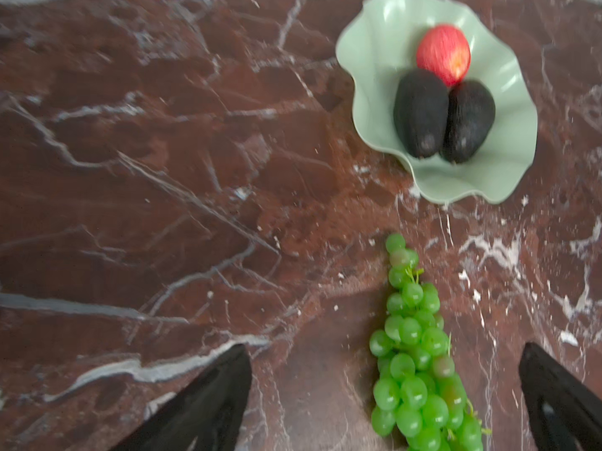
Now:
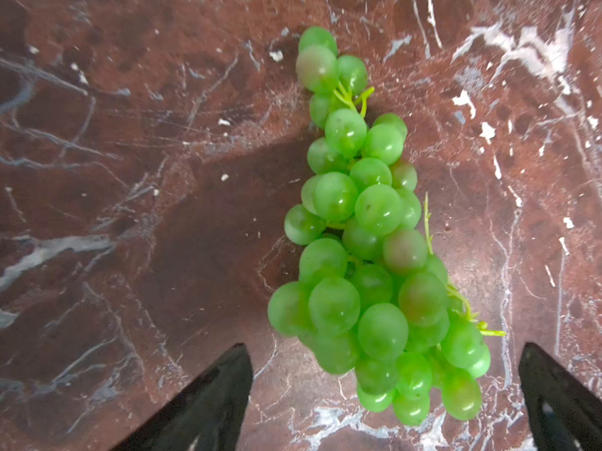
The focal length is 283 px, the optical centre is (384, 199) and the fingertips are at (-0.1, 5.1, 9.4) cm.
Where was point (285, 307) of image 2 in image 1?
[387, 391]
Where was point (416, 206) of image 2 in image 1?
[447, 341]
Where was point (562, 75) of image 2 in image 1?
[516, 266]
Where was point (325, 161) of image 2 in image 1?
[398, 308]
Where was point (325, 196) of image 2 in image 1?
[408, 331]
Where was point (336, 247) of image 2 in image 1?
[410, 360]
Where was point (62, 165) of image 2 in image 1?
[256, 291]
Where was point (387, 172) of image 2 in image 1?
[433, 319]
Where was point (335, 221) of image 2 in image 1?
[407, 345]
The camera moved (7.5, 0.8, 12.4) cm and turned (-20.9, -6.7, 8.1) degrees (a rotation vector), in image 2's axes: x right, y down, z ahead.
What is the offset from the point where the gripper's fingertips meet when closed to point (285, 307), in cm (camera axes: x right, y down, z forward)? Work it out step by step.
Match in image 1: (387, 391)
Lens distortion: small
Without the rotation = (387, 391) rotated by (20.9, 6.7, -8.1) degrees = (434, 263)
Shift in x = 434 − 285 = 149 px
Pixels from centre = 434 − 384 = 50 px
Depth = (focal length × move right − pixels from centre × move ahead) ÷ shift = (283 × 7.5 − 50 × 12.4) ÷ 149 = (2122.5 − 620) ÷ 149 = 1502.5 ÷ 149 = 10.1 cm
Right of the camera ≈ -3.5 cm
Down from the camera ≈ 3.6 cm
From the fingertips = (right, down, depth) − fingertips = (-3.5, 3.6, 10.1) − (-0.1, 5.1, 9.4) = (-3.4, -1.5, 0.7) cm
Between the fingers? maybe
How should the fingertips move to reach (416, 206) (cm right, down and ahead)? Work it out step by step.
Match in image 1: (447, 341)
Lens distortion: small
Without the rotation = (447, 341) rotated by (20.9, 6.7, -8.1) degrees = (486, 219)
Shift in x = 486 − 416 = 70 px
Pixels from centre = 486 − 384 = 102 px
Depth = (focal length × move right − pixels from centre × move ahead) ÷ shift = (283 × 7.5 − 102 × 12.4) ÷ 70 = (2122.5 − 1264.8) ÷ 70 = 857.7 ÷ 70 = 12.3 cm
Right of the camera = (x − centre x) × depth ÷ focal length = (416 − 384) × 12.3 ÷ 283 = 1.4 cm
Down from the camera = (y − centre y) × depth ÷ focal length = (206 − 199) × 12.3 ÷ 283 = 0.3 cm
From the fingertips = (right, down, depth) − fingertips = (1.4, 0.3, 12.3) − (-0.1, 5.1, 9.4) = (1.5, -4.8, 2.9) cm
Between the fingers? no
